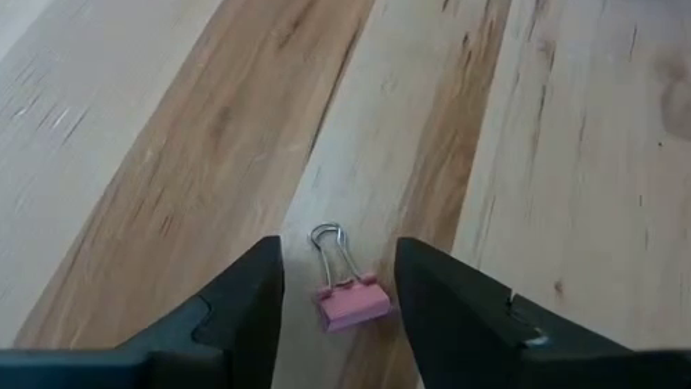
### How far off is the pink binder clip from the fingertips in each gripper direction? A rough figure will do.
Right: 0.00m, then down: 0.01m, then back: 0.00m.

